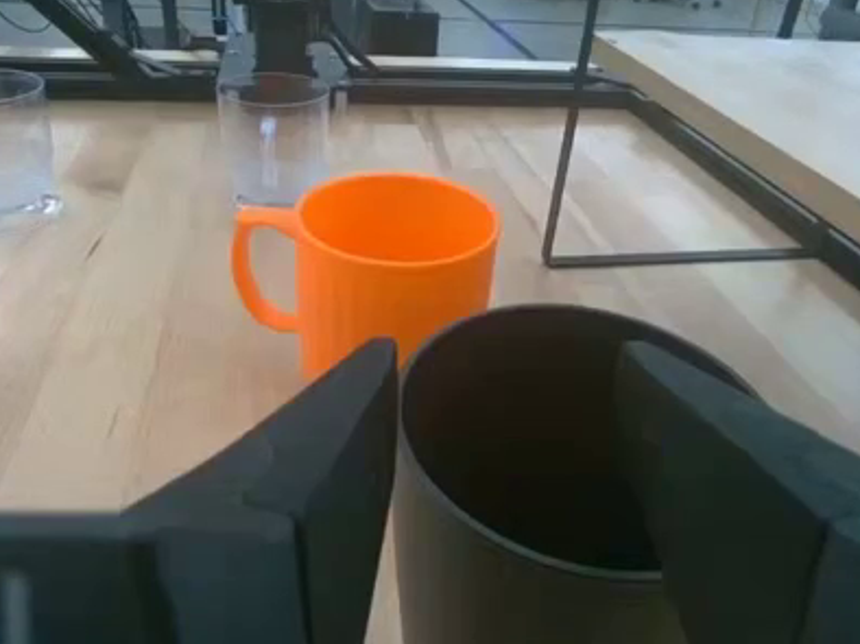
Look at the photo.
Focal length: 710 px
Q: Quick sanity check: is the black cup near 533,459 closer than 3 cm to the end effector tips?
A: no
